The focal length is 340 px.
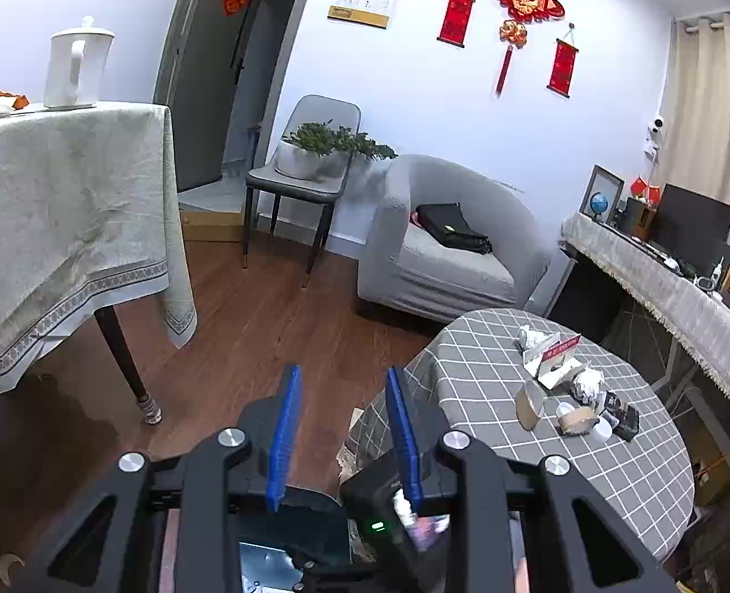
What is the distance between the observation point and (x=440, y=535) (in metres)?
0.156

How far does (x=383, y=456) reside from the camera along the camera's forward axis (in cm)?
19.4

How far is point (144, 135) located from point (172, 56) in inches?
76.79

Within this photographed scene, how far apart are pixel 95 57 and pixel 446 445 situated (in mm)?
507

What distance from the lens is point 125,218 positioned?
37.8 cm

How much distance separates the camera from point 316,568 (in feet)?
0.617

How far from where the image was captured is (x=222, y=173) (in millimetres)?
2767

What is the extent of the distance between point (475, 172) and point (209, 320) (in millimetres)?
1415

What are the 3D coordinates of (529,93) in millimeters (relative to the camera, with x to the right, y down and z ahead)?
(878, -1044, 1412)

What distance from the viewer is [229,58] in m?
2.039

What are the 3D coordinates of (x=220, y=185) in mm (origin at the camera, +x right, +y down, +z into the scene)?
(-1173, -913, 2529)

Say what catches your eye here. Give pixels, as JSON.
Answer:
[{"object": "bench", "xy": [642, 469]}]

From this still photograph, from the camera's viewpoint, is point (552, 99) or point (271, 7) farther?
point (271, 7)

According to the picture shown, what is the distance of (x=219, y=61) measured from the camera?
193.3 centimetres

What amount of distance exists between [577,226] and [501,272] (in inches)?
28.80

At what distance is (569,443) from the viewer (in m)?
0.316

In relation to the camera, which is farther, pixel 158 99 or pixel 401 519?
pixel 158 99

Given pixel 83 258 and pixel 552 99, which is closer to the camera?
pixel 83 258
